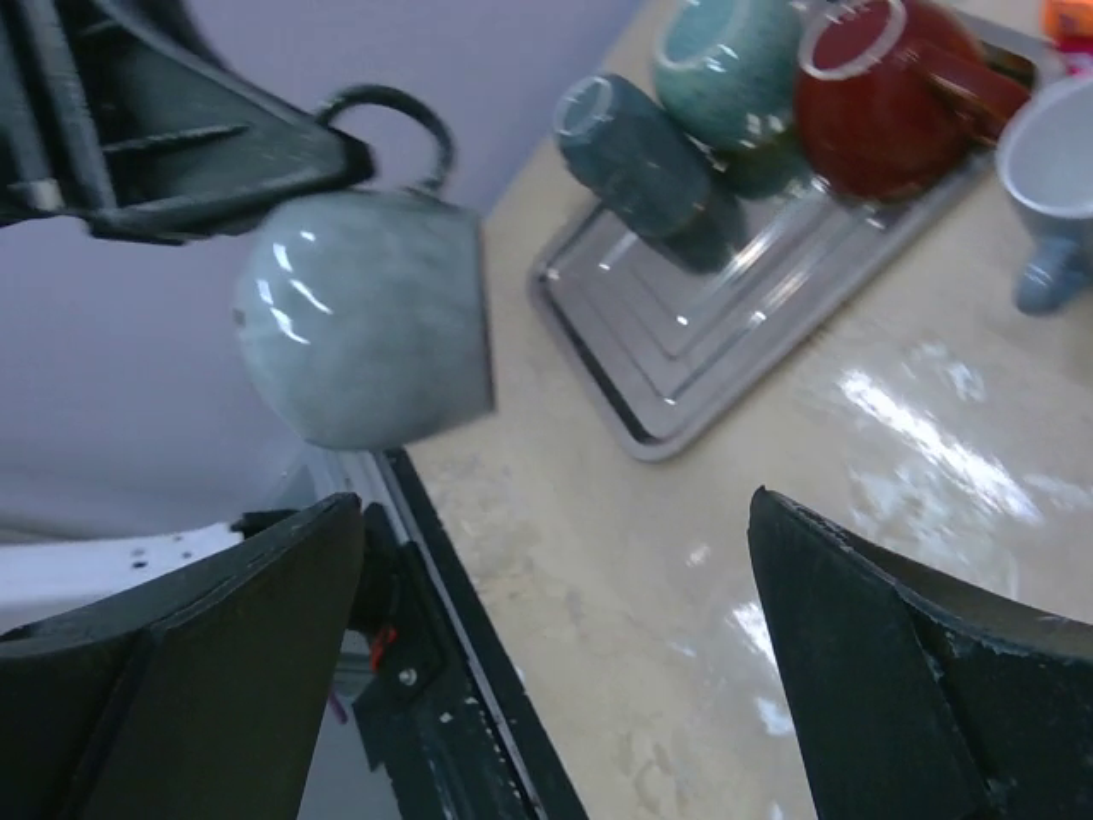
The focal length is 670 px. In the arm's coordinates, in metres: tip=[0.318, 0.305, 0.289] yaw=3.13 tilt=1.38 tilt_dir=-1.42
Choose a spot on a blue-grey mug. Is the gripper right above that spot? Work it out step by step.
Blue-grey mug: at (1046, 146)
Spot straight below the gripper: (901, 637)
Offset right in the image ~ 0.123 m
Offset up in the image ~ 0.188 m
Image right, in the arm's axes = (cos(yaw), sin(yaw)) = (cos(3.13), sin(3.13)) = (-1.000, 0.012)
Image up, in the arm's axes = (-sin(yaw), cos(yaw)) = (-0.012, -1.000)
Move = offset right * image right + offset up * image up = 0.123 * (-1.000, 0.012) + 0.188 * (-0.012, -1.000) = (-0.125, -0.187) m
Goal = tip + move = (0.318, 0.305) + (-0.125, -0.187) = (0.193, 0.118) m
Distance to move = sqrt((-0.125)**2 + (-0.187)**2) = 0.225 m
Lined up (within 0.02 m)? 0.225 >= 0.02, so no
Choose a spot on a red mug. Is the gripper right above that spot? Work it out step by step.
Red mug: at (897, 94)
Spot straight below the gripper: (901, 637)
Offset right in the image ~ 0.075 m
Offset up in the image ~ 0.274 m
Image right, in the arm's axes = (cos(yaw), sin(yaw)) = (cos(3.13), sin(3.13)) = (-1.000, 0.012)
Image up, in the arm's axes = (-sin(yaw), cos(yaw)) = (-0.012, -1.000)
Move = offset right * image right + offset up * image up = 0.075 * (-1.000, 0.012) + 0.274 * (-0.012, -1.000) = (-0.078, -0.273) m
Goal = tip + move = (0.318, 0.305) + (-0.078, -0.273) = (0.240, 0.032) m
Distance to move = sqrt((-0.078)**2 + (-0.273)**2) = 0.284 m
Lined up (within 0.02 m)? 0.284 >= 0.02, so no
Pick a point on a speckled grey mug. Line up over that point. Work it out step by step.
Speckled grey mug: at (359, 294)
Spot straight below the gripper: (901, 637)
Offset right in the image ~ -0.069 m
Offset up in the image ~ 0.079 m
Image right, in the arm's axes = (cos(yaw), sin(yaw)) = (cos(3.13), sin(3.13)) = (-1.000, 0.012)
Image up, in the arm's axes = (-sin(yaw), cos(yaw)) = (-0.012, -1.000)
Move = offset right * image right + offset up * image up = -0.069 * (-1.000, 0.012) + 0.079 * (-0.012, -1.000) = (0.068, -0.080) m
Goal = tip + move = (0.318, 0.305) + (0.068, -0.080) = (0.386, 0.225) m
Distance to move = sqrt(0.068**2 + (-0.080)**2) = 0.105 m
Lined up to begin with (within 0.02 m)? 0.105 >= 0.02, so no
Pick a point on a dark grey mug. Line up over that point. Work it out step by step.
Dark grey mug: at (624, 149)
Spot straight below the gripper: (901, 637)
Offset right in the image ~ -0.091 m
Offset up in the image ~ 0.325 m
Image right, in the arm's axes = (cos(yaw), sin(yaw)) = (cos(3.13), sin(3.13)) = (-1.000, 0.012)
Image up, in the arm's axes = (-sin(yaw), cos(yaw)) = (-0.012, -1.000)
Move = offset right * image right + offset up * image up = -0.091 * (-1.000, 0.012) + 0.325 * (-0.012, -1.000) = (0.087, -0.326) m
Goal = tip + move = (0.318, 0.305) + (0.087, -0.326) = (0.405, -0.021) m
Distance to move = sqrt(0.087**2 + (-0.326)**2) = 0.337 m
Lined up to begin with (within 0.02 m)? 0.337 >= 0.02, so no
